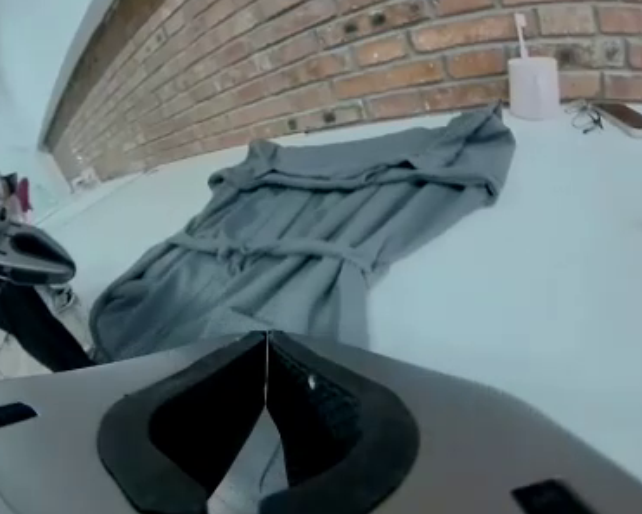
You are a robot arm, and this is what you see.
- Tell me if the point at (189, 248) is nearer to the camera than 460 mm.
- yes
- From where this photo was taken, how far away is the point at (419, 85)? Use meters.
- roughly 0.456 m
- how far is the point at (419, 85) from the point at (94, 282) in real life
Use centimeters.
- roughly 68.8 cm
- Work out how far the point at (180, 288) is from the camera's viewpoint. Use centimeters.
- roughly 25.4 cm
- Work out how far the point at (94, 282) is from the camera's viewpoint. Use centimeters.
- roughly 30.7 cm
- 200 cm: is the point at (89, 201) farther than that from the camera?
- no
